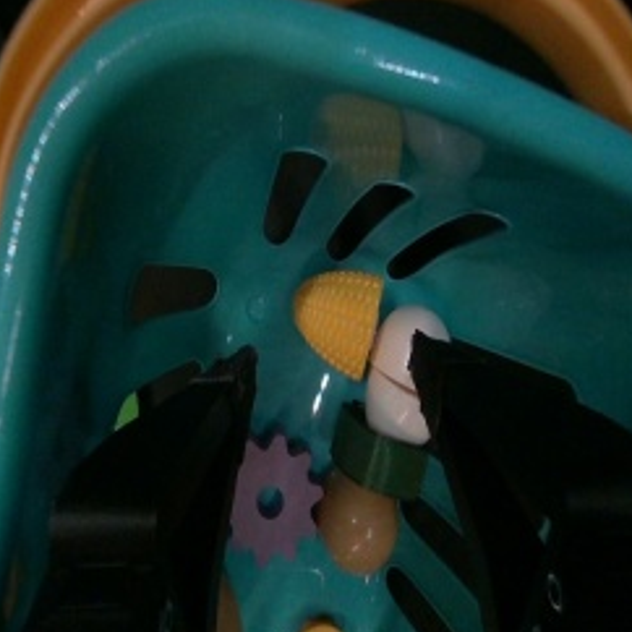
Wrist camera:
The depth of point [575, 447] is 7.6 centimeters.
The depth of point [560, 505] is 7.2 centimeters.
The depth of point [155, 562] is 7.1 centimeters.
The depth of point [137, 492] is 7.3 centimeters.
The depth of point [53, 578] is 7.0 centimeters.
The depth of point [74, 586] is 6.9 centimeters.
